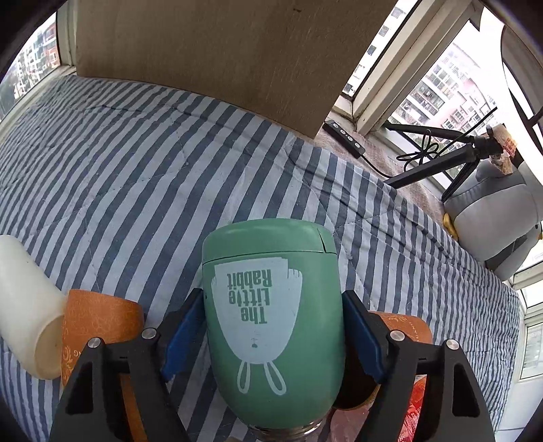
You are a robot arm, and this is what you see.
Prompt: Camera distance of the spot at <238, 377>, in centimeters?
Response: The camera is 7.6 centimetres from the spot at <238, 377>.

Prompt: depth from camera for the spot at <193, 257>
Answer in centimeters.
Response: I'd say 14.8 centimetres.

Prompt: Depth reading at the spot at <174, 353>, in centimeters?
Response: 6.6 centimetres or so.

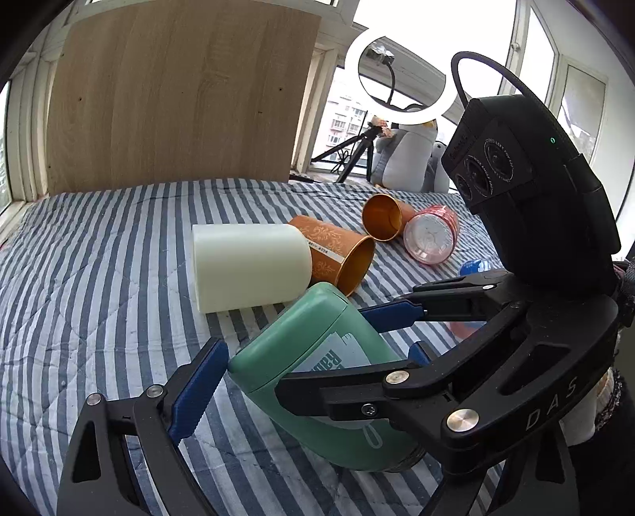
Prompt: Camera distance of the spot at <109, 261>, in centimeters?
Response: The camera is 20.3 centimetres from the spot at <109, 261>.

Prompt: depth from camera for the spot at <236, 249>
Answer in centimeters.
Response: I'd say 17.5 centimetres.

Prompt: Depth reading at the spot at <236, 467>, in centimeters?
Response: 11.0 centimetres or so.

